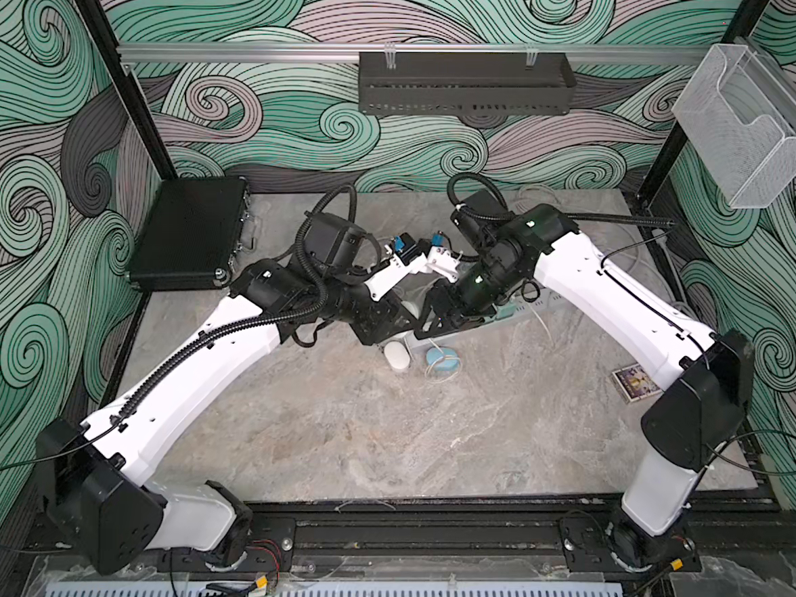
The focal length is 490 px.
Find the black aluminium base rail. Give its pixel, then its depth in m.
(580, 537), 0.751 m
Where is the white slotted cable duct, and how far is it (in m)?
(606, 595), 0.712 m
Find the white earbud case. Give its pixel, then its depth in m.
(396, 355), 0.934 m
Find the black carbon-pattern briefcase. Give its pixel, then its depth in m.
(191, 231), 1.090 m
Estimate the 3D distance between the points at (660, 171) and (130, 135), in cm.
122.6
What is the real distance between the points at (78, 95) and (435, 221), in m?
0.77
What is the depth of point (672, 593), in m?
0.71
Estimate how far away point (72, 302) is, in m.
0.86
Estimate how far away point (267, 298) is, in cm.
51.1
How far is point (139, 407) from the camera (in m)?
0.43
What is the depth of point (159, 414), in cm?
42.7
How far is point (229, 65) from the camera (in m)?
1.01
